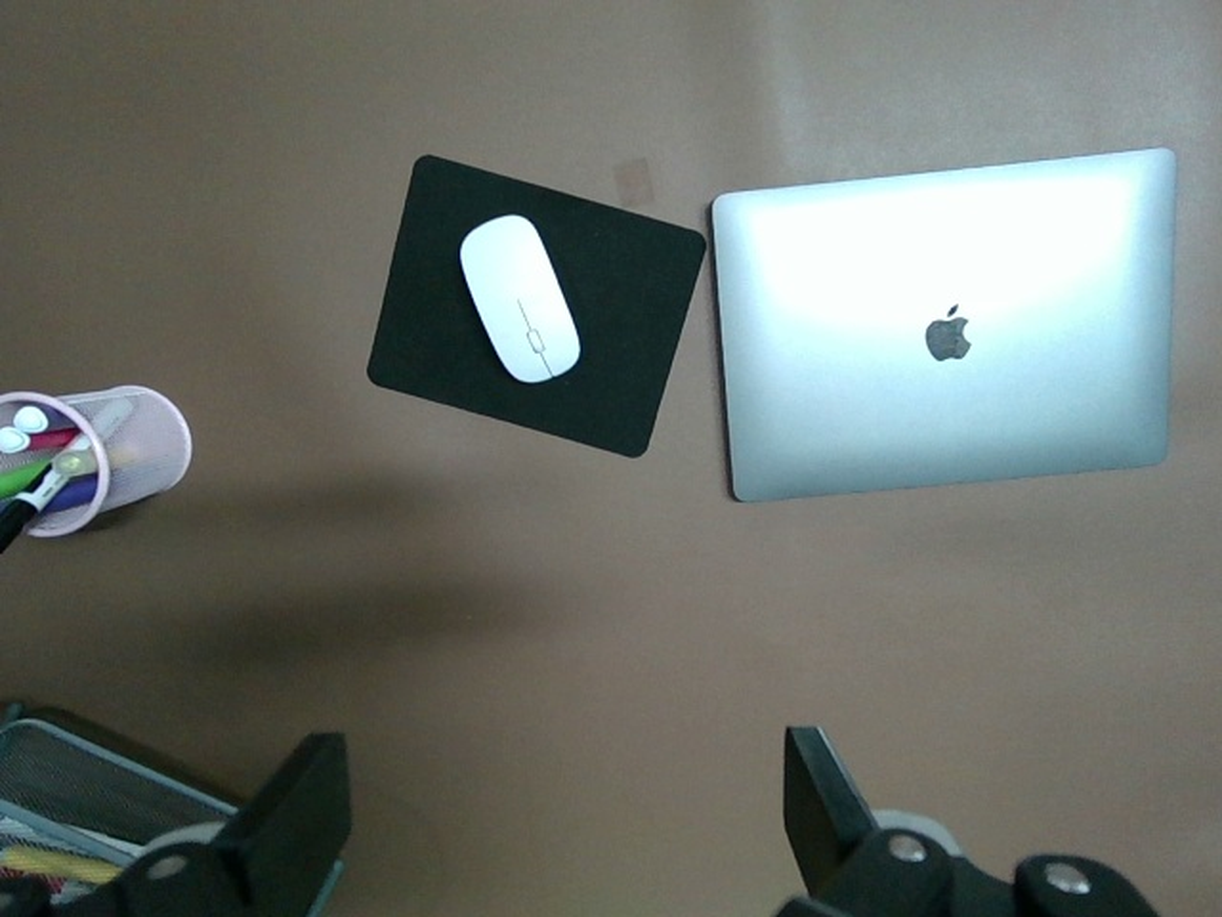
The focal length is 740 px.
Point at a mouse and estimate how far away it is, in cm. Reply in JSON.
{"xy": [518, 323], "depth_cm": 49.4}
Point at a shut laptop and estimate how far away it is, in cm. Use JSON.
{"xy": [944, 323], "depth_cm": 50.0}
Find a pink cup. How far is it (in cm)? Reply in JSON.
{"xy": [125, 447], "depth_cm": 47.4}
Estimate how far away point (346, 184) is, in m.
0.502
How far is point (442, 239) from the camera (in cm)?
50.6
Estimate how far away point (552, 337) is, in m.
0.497
